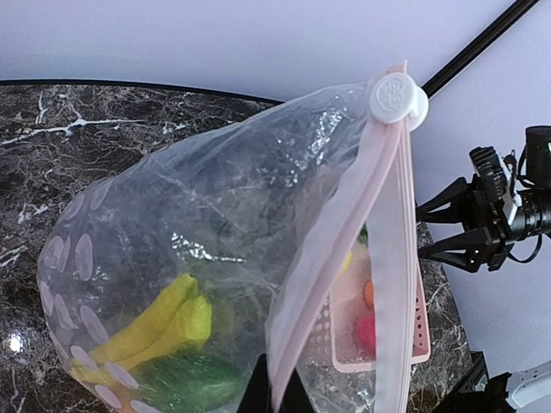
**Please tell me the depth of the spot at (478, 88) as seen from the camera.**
59.8 cm

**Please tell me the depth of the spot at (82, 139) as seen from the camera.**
35.5 cm

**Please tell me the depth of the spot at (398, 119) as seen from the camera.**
7.3 cm

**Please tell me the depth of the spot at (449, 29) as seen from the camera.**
52.3 cm

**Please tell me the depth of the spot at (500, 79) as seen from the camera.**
54.0 cm

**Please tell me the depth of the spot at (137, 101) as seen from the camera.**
43.2 cm

